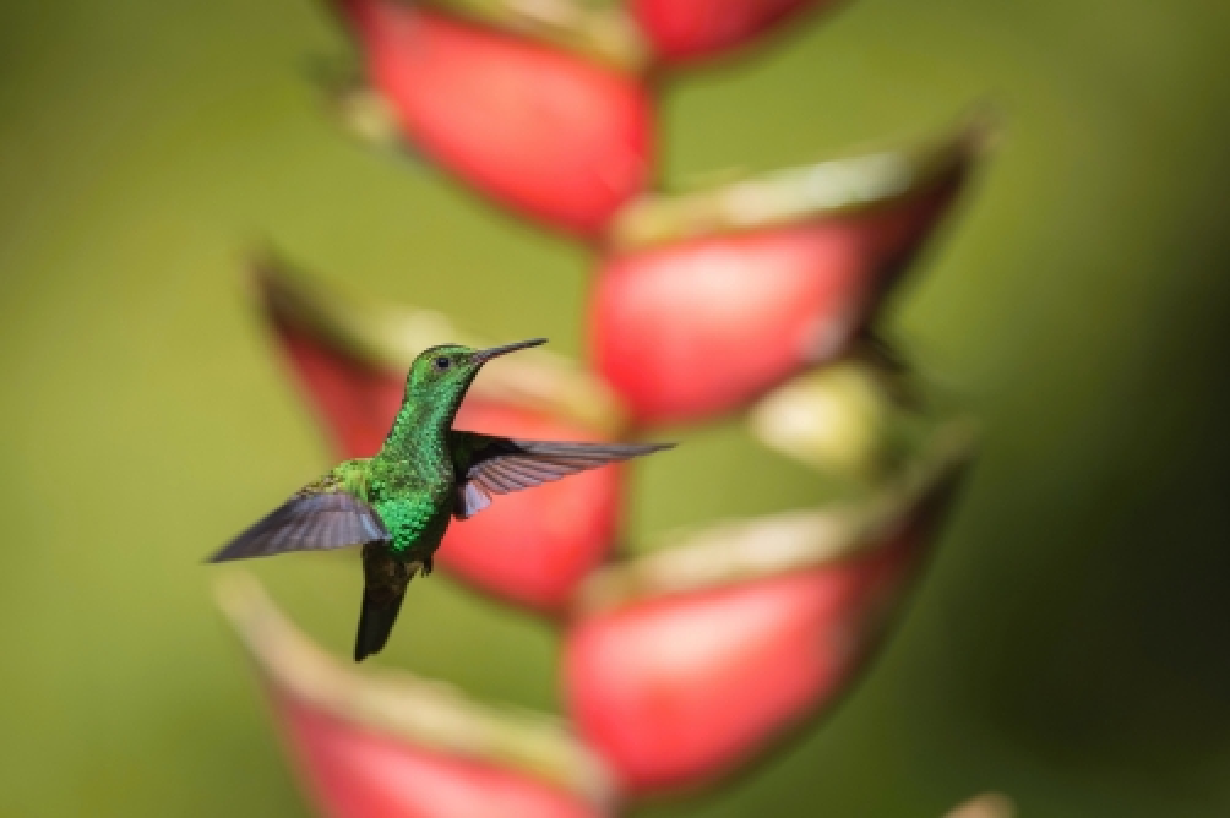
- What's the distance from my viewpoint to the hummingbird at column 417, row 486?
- 65.8 cm
